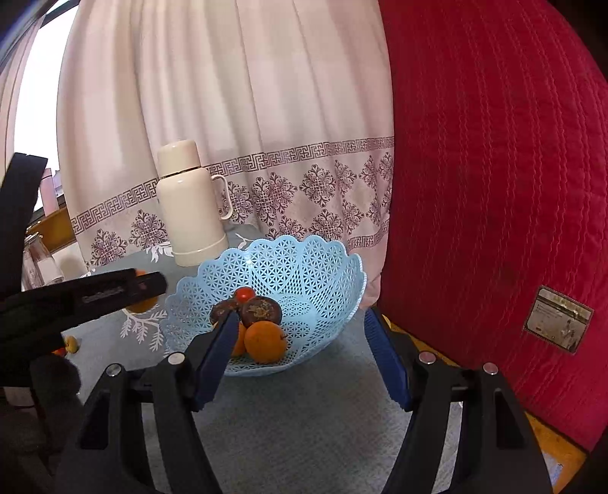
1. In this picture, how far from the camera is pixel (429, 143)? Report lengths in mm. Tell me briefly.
781 millimetres, roughly.
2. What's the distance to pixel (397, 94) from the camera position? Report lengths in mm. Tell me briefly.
Looks like 849 millimetres.
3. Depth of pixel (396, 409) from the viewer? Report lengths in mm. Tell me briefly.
126 millimetres.
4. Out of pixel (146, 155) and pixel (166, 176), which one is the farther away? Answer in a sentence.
Pixel (146, 155) is the more distant one.
